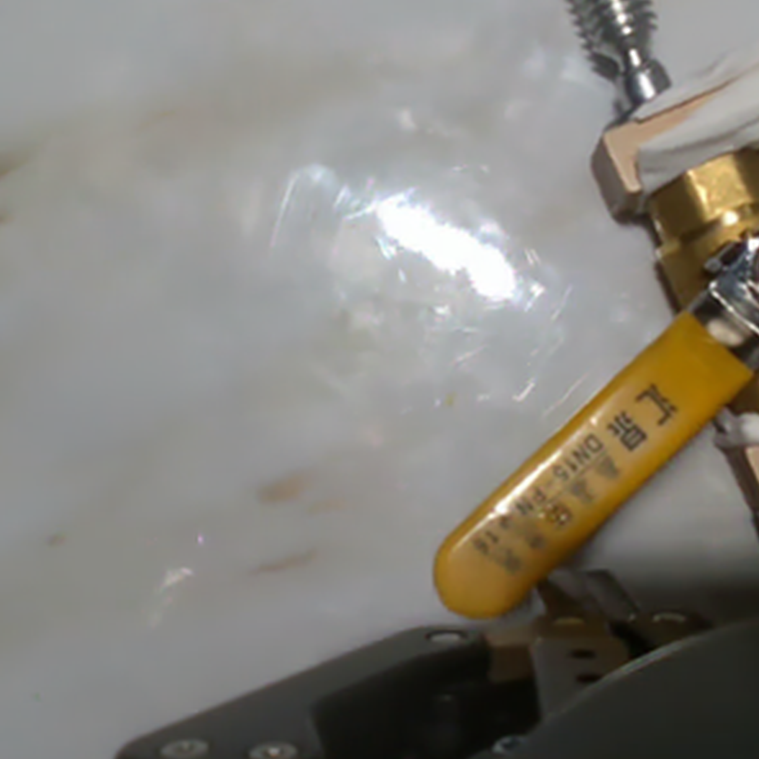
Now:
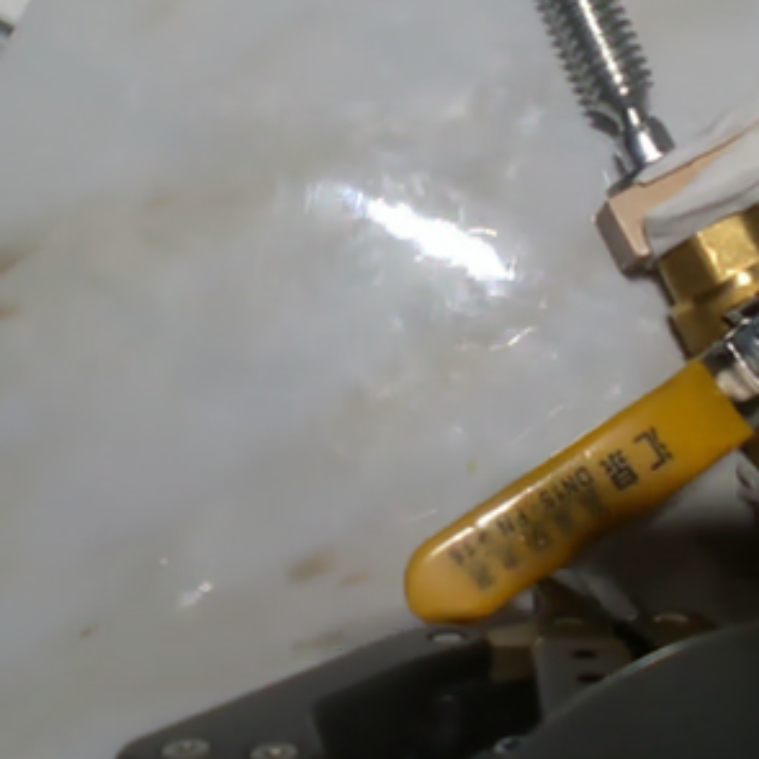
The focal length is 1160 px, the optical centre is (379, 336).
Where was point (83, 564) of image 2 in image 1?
[57, 473]
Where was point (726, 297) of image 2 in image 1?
[712, 236]
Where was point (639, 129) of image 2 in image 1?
[639, 70]
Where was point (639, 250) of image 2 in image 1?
[630, 187]
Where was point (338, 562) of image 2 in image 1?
[311, 486]
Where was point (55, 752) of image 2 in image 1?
[14, 658]
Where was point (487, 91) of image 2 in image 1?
[492, 29]
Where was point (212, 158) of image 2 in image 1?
[214, 79]
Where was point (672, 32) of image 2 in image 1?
out of view
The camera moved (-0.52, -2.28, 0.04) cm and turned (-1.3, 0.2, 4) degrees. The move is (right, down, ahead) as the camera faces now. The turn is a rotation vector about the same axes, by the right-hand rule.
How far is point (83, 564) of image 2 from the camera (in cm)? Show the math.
Same point in image 1: (57, 473)
Lens distortion: small
Without the rotation = (57, 473) rotated by (1.3, -0.2, -4) degrees = (63, 469)
Parallax in y = 469 - 564 = -95 px
Pixels from centre = 469 - 336 = 133 px
Depth = (focal length * move down - pixels from centre * move ahead) / parallax = (1160 * (-2.28) - 133 * 0.04) / (-95) = (-2644.8 - 5.32) / (-95) = -2650.12 / (-95) = 27.9 cm
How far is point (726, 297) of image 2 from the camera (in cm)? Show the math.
Same point in image 1: (712, 236)
Lens distortion: small
Without the rotation = (712, 236) rotated by (1.3, -0.2, -4) degrees = (700, 187)
Parallax in y = 187 - 297 = -110 px
Pixels from centre = 187 - 336 = -149 px
Depth = (focal length * move down - pixels from centre * move ahead) / parallax = (1160 * (-2.28) - (-149) * 0.04) / (-110) = (-2644.8 - (-5.96)) / (-110) = -2638.84 / (-110) = 24.0 cm
